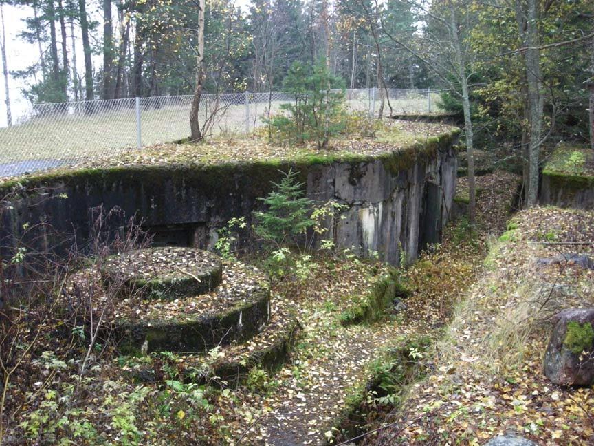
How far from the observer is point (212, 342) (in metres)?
6.89

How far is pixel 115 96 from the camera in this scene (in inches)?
1022

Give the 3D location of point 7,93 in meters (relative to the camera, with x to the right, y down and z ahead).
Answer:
(-16.31, -7.26, 31.45)

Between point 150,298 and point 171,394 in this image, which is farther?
point 150,298

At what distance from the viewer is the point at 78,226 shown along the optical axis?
9.58 metres

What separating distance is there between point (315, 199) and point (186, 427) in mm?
6752

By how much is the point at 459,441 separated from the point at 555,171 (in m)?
13.4

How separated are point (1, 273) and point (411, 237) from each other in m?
11.2

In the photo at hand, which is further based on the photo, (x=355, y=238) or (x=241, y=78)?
(x=241, y=78)

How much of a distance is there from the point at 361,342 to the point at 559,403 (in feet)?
13.1

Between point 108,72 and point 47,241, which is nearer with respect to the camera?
point 47,241

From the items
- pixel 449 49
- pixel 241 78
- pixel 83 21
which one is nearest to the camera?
pixel 449 49

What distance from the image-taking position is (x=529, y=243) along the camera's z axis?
8695mm

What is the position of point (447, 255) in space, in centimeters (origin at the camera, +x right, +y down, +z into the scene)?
(409, 89, 1516)

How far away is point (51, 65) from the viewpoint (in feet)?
90.4

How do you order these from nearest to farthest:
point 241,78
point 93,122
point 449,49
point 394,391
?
1. point 394,391
2. point 93,122
3. point 449,49
4. point 241,78

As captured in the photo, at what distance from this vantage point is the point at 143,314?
6.79 meters

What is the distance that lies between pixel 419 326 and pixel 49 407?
6.80 metres

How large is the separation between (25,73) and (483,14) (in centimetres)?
2093

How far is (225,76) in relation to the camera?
1983 centimetres

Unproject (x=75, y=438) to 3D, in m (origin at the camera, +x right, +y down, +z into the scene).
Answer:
(-1.88, 1.83, 4.74)

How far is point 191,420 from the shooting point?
5.52 meters

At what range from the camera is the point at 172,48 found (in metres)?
23.9
